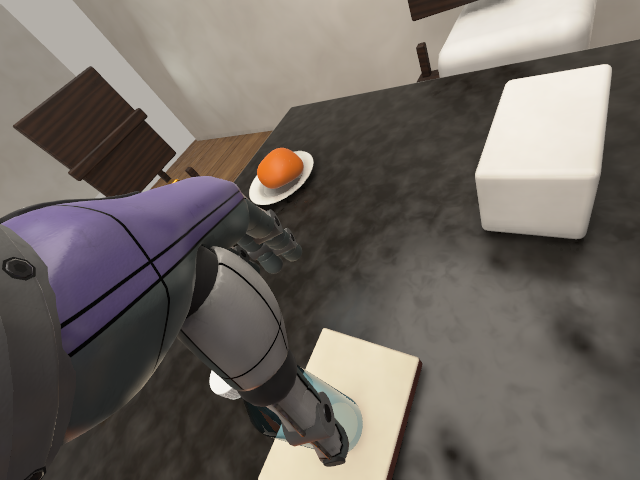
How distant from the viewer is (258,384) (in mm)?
99

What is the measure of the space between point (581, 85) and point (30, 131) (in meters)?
1.598

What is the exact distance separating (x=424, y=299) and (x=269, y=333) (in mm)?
427

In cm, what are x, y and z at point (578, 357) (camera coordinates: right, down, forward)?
(29.7, 13.5, 35.4)

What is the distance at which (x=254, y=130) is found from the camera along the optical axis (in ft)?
10.474

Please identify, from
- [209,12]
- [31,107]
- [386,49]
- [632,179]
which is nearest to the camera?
[632,179]

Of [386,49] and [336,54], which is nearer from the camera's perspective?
[386,49]

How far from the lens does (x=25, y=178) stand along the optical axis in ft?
12.746

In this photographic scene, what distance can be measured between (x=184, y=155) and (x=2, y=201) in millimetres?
2270

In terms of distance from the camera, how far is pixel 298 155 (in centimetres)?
89.2

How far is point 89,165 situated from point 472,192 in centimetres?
143.8

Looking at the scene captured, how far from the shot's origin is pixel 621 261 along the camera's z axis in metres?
0.391

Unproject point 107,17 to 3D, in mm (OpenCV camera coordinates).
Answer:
(-1936, -2027, 2803)

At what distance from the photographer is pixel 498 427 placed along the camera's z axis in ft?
1.145

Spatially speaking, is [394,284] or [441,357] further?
[394,284]

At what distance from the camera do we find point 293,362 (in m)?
0.112

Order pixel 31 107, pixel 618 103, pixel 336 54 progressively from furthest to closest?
1. pixel 31 107
2. pixel 336 54
3. pixel 618 103

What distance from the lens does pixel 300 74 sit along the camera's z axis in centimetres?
234.9

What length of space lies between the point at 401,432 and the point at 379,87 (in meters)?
2.208

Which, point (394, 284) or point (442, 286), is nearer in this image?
point (442, 286)

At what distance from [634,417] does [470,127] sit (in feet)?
1.802

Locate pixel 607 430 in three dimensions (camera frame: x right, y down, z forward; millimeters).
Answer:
(290, 192, 310)

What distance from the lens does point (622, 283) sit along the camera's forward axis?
14.84 inches
